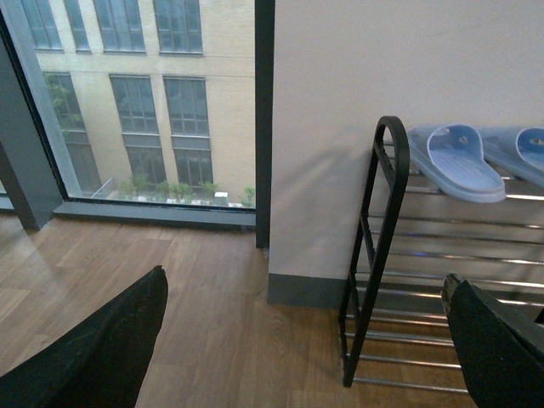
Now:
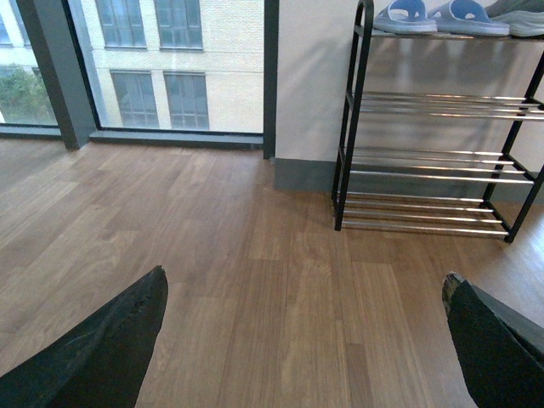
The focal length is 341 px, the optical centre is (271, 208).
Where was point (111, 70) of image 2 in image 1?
[110, 75]
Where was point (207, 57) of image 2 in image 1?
[207, 62]
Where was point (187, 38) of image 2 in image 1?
[187, 43]
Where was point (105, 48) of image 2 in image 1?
[104, 52]
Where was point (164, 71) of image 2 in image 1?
[164, 76]
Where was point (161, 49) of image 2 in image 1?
[160, 54]
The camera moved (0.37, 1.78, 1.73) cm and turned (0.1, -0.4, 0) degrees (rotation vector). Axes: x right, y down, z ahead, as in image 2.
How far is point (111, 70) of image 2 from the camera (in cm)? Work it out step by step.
In image 1: (110, 75)
Lens distortion: small
With the camera's turn undone = (110, 75) rotated by (-0.1, 0.4, 0) degrees = (113, 76)
Shift in y = 76 − 70 = 6 px, too small to triangulate
Depth ≈ 168.5 cm
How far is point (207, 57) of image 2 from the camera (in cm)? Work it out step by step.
In image 1: (207, 62)
Lens distortion: small
With the camera's turn undone = (207, 62) rotated by (-0.1, 0.4, 0) degrees = (210, 63)
Shift in y = 63 − 57 = 6 px, too small to triangulate
Depth ≈ 161.8 cm
